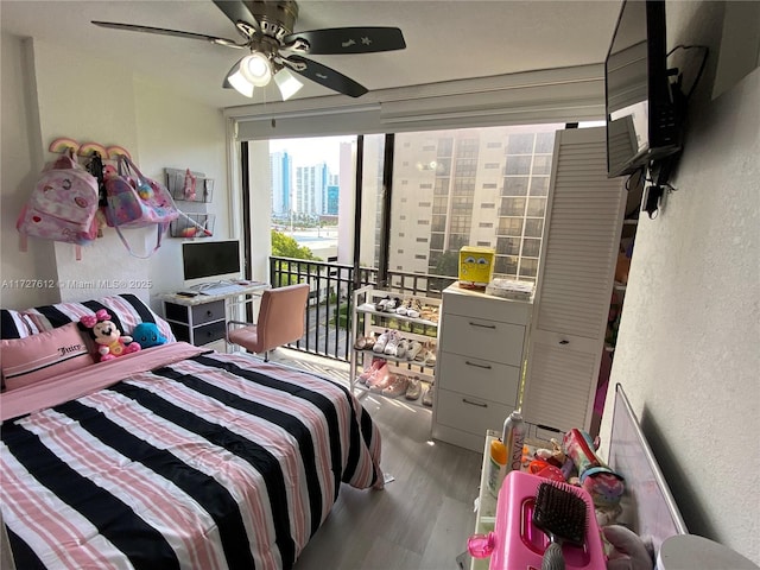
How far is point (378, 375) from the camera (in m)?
2.883
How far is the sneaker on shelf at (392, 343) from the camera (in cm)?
279.3
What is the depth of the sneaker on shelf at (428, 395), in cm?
276.4
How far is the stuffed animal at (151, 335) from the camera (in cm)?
230.5
